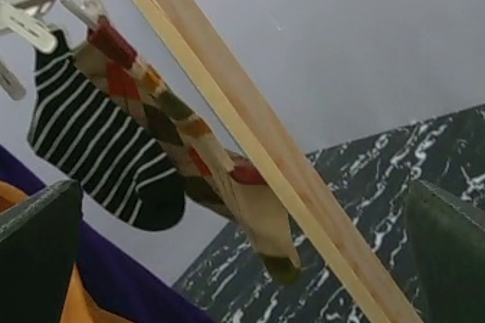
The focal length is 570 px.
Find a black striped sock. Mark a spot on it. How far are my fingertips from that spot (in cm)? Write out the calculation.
Where the fingertips would meet: pixel (240, 196), depth ≈ 14.9 cm
Black striped sock: pixel (84, 134), depth ≈ 45.8 cm
Ahead = object depth − fingertip depth = 45.8 − 14.9 = 30.9 cm
Right of the fingertips ≈ -13.1 cm
Down from the fingertips ≈ -1.0 cm
Distance = √(ahead² + right² + down²) = √(30.9² + (-13.1)² + (-1.0)²) = 33.6 cm
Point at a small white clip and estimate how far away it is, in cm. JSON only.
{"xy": [19, 22], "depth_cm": 44.7}
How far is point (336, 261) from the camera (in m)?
0.296
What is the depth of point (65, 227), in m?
0.138
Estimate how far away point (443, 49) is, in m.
0.786
